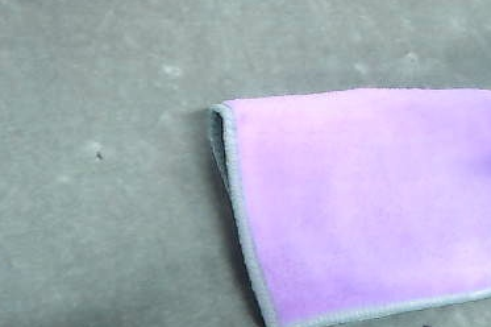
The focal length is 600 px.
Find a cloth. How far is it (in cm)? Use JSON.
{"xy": [378, 202], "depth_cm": 32.2}
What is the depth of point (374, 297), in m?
0.299
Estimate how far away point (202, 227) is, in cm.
29.1
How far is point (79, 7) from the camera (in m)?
0.325
